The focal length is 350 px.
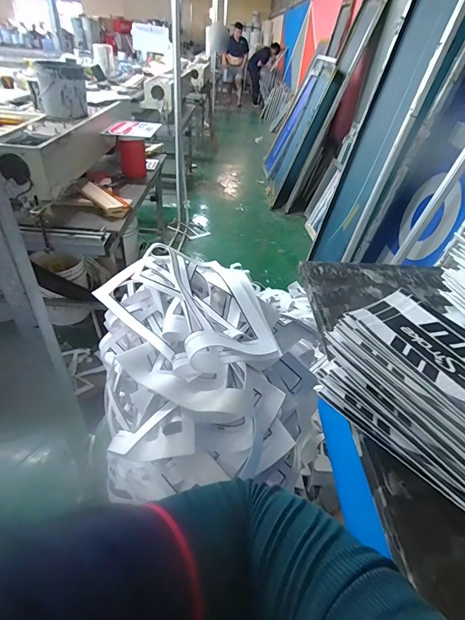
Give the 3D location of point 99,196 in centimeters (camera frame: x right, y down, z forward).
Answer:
(-61.0, -52.3, 159.9)

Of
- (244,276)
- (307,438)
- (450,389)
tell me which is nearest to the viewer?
(450,389)

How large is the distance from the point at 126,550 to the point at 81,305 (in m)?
1.376

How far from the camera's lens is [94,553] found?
0.996m

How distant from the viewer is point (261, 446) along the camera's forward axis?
50.4cm

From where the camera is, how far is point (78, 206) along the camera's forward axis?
1.575m

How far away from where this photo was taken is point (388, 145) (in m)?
1.804

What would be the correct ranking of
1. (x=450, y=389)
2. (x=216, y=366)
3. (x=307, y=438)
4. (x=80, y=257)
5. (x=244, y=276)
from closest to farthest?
(x=450, y=389), (x=216, y=366), (x=244, y=276), (x=307, y=438), (x=80, y=257)

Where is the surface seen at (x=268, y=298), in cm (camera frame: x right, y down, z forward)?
(21.8, -7.0, 212.4)

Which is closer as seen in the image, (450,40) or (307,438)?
(307,438)

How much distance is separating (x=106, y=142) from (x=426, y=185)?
1.655 metres

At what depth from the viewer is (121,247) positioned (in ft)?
5.455

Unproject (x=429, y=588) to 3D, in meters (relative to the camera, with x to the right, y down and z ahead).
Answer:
(0.144, 0.204, 0.256)

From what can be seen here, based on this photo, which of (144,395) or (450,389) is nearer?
(450,389)

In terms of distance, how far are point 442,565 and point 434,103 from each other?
175.3 cm

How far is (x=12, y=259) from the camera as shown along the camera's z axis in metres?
0.672

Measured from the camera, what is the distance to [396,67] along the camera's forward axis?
176.1 cm

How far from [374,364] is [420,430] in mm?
70

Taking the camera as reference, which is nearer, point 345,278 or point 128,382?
point 345,278

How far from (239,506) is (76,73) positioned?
5.951ft

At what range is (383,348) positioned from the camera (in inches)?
13.84

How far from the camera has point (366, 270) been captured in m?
0.602

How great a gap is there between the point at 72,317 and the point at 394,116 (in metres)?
2.031
